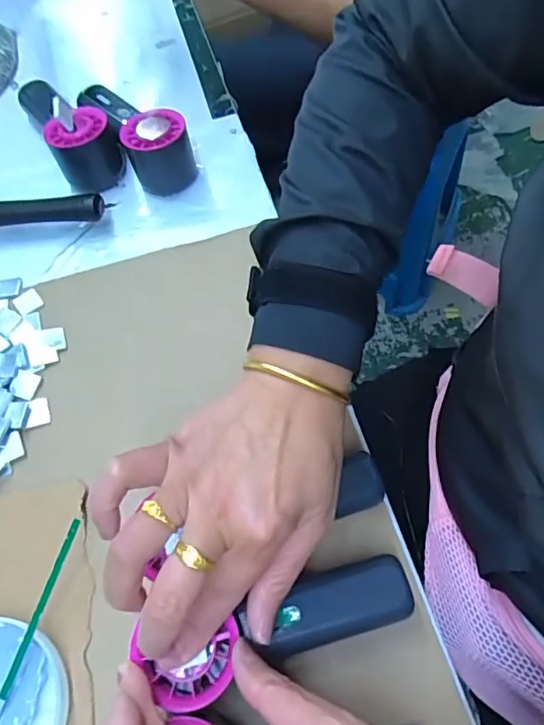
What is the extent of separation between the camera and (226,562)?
0.253 metres

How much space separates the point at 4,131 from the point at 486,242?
3.824ft

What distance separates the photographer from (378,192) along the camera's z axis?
0.942ft

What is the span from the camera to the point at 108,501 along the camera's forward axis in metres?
0.253

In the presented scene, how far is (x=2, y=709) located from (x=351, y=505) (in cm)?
23.6

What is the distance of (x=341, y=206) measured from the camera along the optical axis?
0.284 metres

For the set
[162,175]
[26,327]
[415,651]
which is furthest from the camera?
[162,175]

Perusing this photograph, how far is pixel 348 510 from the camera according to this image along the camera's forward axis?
1.098 feet

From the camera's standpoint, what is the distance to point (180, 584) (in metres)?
0.234

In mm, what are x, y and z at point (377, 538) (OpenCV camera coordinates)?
(70, 117, 350)

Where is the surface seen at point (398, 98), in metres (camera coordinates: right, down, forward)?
(0.068, -0.142, 0.284)

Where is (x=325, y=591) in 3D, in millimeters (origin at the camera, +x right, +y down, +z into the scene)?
(31, 132, 304)

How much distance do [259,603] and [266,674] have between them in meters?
0.033

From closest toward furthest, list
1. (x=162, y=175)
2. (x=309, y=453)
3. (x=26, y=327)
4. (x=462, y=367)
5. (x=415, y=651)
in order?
(x=309, y=453) → (x=415, y=651) → (x=462, y=367) → (x=26, y=327) → (x=162, y=175)

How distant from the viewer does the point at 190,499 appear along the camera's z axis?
250 millimetres

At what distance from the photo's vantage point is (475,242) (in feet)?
4.476

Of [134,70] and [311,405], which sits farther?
[134,70]

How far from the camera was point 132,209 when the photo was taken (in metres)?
0.492

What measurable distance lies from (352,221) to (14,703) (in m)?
0.336

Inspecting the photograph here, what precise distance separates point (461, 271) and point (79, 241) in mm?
330

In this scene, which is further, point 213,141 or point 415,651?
point 213,141

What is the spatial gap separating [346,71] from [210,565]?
0.265 m
